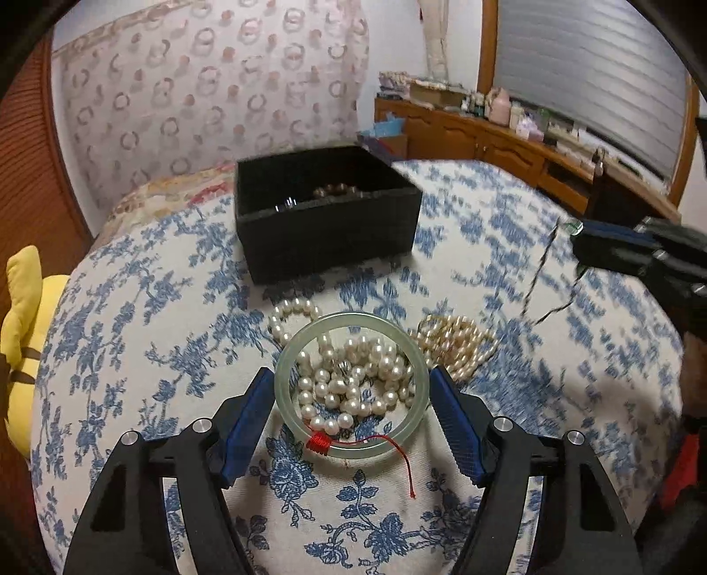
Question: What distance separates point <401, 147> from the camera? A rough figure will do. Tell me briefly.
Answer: 1692 mm from the camera.

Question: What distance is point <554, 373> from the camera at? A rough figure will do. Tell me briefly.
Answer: I'd estimate 142 mm.

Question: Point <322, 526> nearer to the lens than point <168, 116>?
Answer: Yes.

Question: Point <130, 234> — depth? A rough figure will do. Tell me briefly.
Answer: Somewhere near 244 mm.

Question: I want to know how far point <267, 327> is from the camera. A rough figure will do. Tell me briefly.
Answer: Roughly 166 mm.

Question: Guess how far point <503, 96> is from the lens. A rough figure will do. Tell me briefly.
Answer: 1098 mm, roughly.

